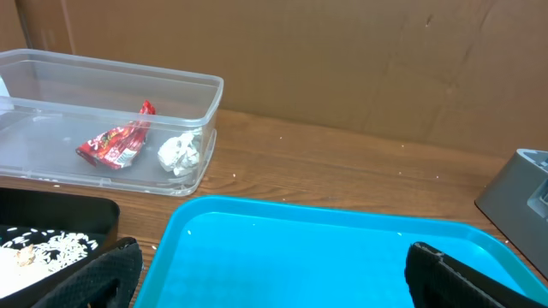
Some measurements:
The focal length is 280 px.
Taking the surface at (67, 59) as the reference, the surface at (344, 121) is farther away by 0.183 meters.
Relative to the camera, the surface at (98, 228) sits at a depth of 0.278 meters.
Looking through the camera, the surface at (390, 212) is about 0.396 meters away.
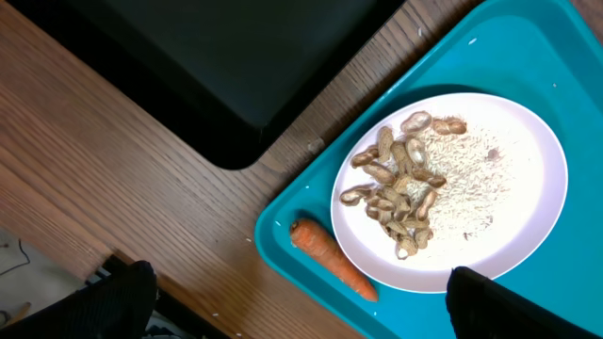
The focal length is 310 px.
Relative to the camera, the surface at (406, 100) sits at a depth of 0.237 meters.
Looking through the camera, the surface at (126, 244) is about 0.313 meters away.
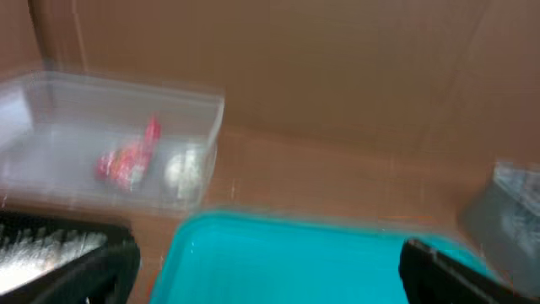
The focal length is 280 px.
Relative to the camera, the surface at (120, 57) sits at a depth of 0.573 meters.
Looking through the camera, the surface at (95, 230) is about 0.311 meters away.
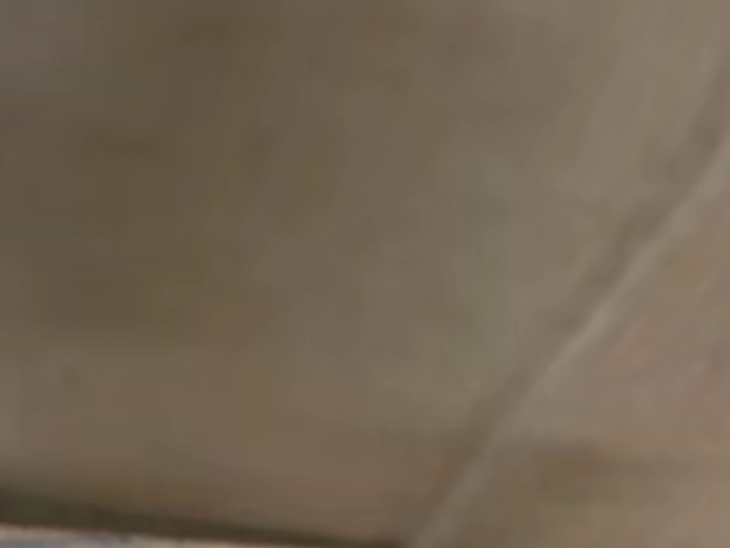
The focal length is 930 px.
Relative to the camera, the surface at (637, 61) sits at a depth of 0.086 meters.
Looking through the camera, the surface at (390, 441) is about 0.142 meters away.
